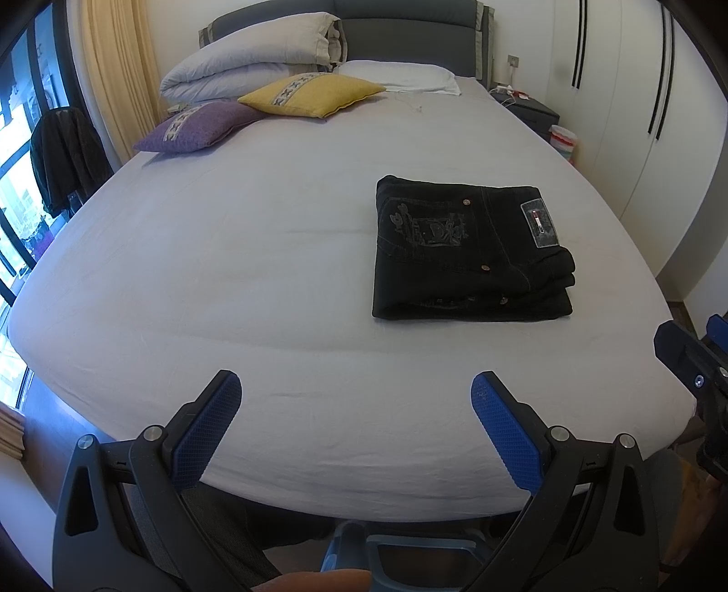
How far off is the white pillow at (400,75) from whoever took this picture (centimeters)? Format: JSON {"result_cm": 115.0}
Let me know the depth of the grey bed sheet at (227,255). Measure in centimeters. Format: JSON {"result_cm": 35.8}
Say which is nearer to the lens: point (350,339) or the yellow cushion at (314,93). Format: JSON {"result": "point (350,339)"}
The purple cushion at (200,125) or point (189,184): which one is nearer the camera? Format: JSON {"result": "point (189,184)"}
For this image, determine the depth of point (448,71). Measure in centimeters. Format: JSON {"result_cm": 127.2}
